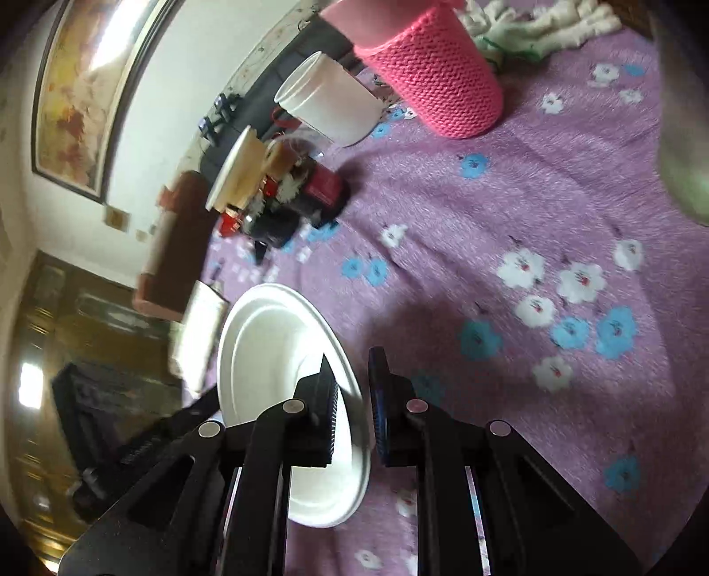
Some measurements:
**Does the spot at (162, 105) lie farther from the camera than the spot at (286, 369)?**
Yes.

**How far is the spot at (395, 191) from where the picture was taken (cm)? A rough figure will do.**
Around 23 centimeters.

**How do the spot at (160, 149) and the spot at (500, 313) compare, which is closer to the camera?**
The spot at (500, 313).

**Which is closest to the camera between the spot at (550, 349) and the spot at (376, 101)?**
The spot at (550, 349).

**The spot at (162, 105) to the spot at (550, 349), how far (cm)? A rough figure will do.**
Around 193 centimeters.

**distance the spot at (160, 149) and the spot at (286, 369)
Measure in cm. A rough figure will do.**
Around 197 centimeters.

